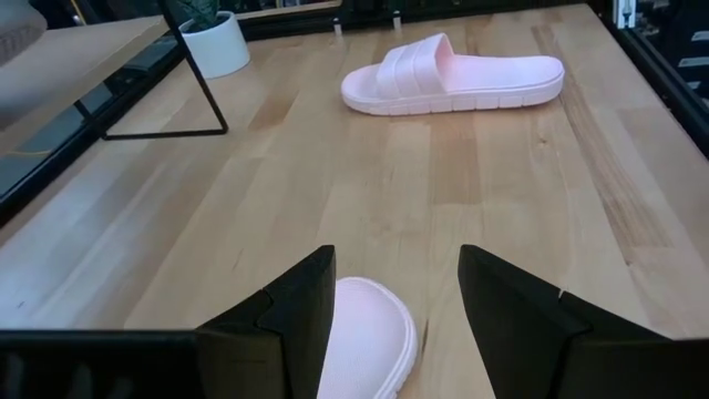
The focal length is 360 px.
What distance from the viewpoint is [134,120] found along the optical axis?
0.56 metres

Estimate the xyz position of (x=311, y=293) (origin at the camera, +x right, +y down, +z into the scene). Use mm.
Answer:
(-10, 19, 76)

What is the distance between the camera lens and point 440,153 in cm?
37.8

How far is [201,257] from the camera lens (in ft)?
1.08

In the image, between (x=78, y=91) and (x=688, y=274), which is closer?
(x=688, y=274)

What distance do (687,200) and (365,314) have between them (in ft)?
0.90

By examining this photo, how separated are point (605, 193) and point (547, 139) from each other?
0.09 m

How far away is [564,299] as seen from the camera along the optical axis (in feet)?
0.23

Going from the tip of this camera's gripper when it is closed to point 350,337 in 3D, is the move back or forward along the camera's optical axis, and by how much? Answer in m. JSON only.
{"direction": "forward", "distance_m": 0.109}

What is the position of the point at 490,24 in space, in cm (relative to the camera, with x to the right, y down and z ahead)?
(22.1, -29.8, 59.2)

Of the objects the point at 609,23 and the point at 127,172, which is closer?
the point at 127,172

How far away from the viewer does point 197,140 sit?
0.48 meters

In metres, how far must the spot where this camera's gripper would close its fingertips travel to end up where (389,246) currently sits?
0.19

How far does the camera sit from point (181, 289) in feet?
1.01

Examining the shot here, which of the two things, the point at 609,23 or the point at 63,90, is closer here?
the point at 63,90

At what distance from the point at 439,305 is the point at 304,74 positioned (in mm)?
446

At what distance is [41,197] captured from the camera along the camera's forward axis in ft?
1.48

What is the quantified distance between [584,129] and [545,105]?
56 millimetres

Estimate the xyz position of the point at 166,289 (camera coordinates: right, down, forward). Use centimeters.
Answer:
(-16.6, 7.4, 30.9)

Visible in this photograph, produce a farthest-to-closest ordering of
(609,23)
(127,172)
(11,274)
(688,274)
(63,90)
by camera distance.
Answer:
(609,23), (127,172), (11,274), (63,90), (688,274)

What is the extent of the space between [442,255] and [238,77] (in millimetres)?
497

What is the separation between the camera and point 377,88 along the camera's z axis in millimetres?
427

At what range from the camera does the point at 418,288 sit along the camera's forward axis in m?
0.27

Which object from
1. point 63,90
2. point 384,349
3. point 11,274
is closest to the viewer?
point 384,349

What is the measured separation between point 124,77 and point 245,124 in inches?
12.66

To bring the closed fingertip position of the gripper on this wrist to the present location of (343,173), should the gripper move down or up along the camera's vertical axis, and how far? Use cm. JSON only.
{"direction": "up", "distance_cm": 5.1}

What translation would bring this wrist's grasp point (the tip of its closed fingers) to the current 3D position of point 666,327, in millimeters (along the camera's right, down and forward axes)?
(182, 57, 111)
